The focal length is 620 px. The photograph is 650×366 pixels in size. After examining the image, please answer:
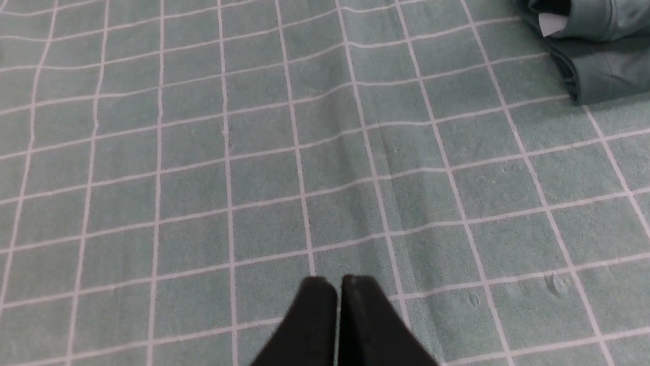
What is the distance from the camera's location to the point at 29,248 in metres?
0.404

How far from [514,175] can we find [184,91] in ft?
0.796

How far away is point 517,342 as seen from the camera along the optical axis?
32.7 cm

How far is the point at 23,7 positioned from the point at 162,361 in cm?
36.7

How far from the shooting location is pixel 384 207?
0.381 m

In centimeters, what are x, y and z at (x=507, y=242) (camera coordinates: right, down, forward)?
(10.5, 3.4, 35.8)

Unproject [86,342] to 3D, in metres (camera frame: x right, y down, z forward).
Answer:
(-0.138, 0.092, 0.363)

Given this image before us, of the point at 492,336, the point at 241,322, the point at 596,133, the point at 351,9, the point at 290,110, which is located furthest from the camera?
the point at 351,9

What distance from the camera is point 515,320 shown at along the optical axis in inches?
13.11

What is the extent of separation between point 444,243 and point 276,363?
0.945 feet

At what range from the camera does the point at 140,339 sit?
35.8 centimetres

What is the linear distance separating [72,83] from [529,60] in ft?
1.118

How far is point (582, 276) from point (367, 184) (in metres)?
0.133

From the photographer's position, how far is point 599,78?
0.389 metres

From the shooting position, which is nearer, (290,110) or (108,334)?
(108,334)

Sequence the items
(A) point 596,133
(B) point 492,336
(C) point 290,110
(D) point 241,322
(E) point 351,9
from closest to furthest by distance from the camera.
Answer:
(B) point 492,336, (D) point 241,322, (A) point 596,133, (C) point 290,110, (E) point 351,9

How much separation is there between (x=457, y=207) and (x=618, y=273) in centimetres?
9.3

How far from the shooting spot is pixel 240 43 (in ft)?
1.581

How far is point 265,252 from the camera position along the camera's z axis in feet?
1.238

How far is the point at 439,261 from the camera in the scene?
35.6 cm

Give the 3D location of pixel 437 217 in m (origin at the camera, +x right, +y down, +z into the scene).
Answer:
(0.067, 0.021, 0.371)

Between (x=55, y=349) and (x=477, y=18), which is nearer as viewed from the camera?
(x=55, y=349)
